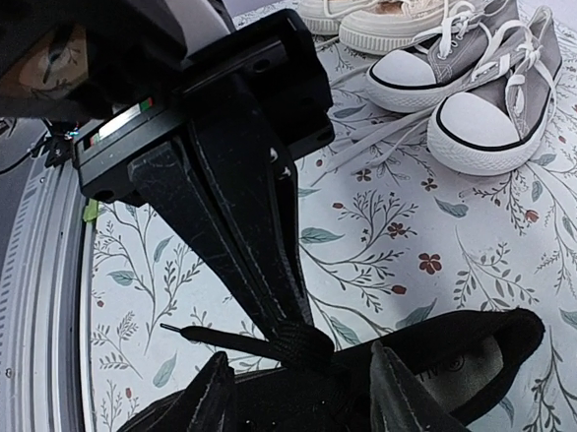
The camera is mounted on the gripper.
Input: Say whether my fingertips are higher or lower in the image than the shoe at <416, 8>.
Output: Lower
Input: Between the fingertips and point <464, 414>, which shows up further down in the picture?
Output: Point <464, 414>
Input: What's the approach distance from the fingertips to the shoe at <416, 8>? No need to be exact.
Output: 14 in
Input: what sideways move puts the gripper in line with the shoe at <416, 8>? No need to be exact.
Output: Right by 6 in
